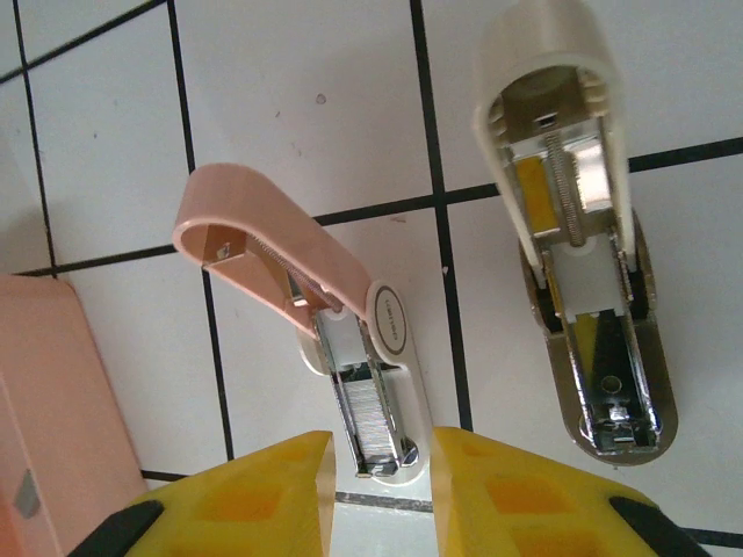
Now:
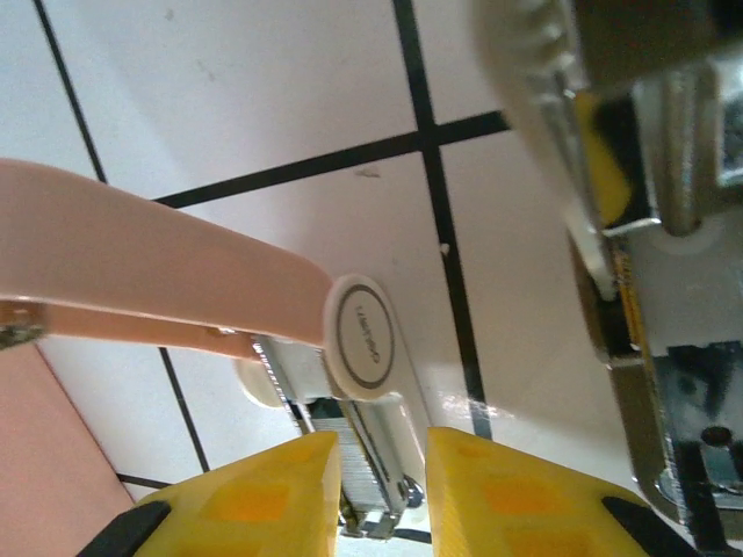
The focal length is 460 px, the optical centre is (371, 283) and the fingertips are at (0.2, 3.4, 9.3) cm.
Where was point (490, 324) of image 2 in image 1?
[472, 322]
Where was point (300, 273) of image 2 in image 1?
[356, 268]
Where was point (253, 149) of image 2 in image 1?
[324, 199]
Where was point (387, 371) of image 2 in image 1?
[402, 347]
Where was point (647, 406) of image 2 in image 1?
[570, 368]
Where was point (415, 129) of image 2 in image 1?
[431, 193]
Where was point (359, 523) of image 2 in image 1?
[368, 472]
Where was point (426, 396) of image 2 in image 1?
[425, 378]
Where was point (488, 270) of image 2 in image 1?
[473, 285]
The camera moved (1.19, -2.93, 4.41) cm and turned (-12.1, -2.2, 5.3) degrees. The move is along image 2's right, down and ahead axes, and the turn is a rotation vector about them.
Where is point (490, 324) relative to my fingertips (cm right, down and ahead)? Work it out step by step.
Same point in image 1: (472, 322)
Lens distortion: small
Corrected for the turn = (472, 322) rotated by (12.1, 2.2, -5.3) degrees = (490, 214)
Parallax in y = 214 − 324 = -110 px
Pixels from centre = 214 − 283 = -69 px
Depth = (focal length × move down − pixels from centre × move ahead) ÷ parallax = (460 × (-2.93) − (-69) × 4.41) ÷ (-110) = (-1347.8 − (-304.29)) ÷ (-110) = -1043.51 ÷ (-110) = 9.5 cm
Right of the camera = (x − centre x) × depth ÷ focal length = (490 − 371) × 9.5 ÷ 460 = 2.5 cm
Down from the camera = (y − centre y) × depth ÷ focal length = (324 − 283) × 9.5 ÷ 460 = 0.8 cm
From the fingertips = (right, down, depth) − fingertips = (2.5, 0.8, 9.5) − (0.2, 3.4, 9.3) = (2.3, -2.6, 0.2) cm
Between the fingers? no
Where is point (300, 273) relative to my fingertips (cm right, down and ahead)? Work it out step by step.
Same point in image 1: (356, 268)
Lens distortion: small
Corrected for the turn = (356, 268) rotated by (12.1, 2.2, -5.3) degrees = (368, 169)
Parallax in y = 169 − 273 = -104 px
Pixels from centre = 169 − 283 = -114 px
Depth = (focal length × move down − pixels from centre × move ahead) ÷ parallax = (460 × (-2.93) − (-114) × 4.41) ÷ (-104) = (-1347.8 − (-502.74)) ÷ (-104) = -845.06 ÷ (-104) = 8.1 cm
Right of the camera = (x − centre x) × depth ÷ focal length = (300 − 371) × 8.1 ÷ 460 = -1.3 cm
Down from the camera = (y − centre y) × depth ÷ focal length = (273 − 283) × 8.1 ÷ 460 = -0.2 cm
From the fingertips = (right, down, depth) − fingertips = (-1.3, -0.2, 8.1) − (0.2, 3.4, 9.3) = (-1.5, -3.6, -1.2) cm
Between the fingers? no
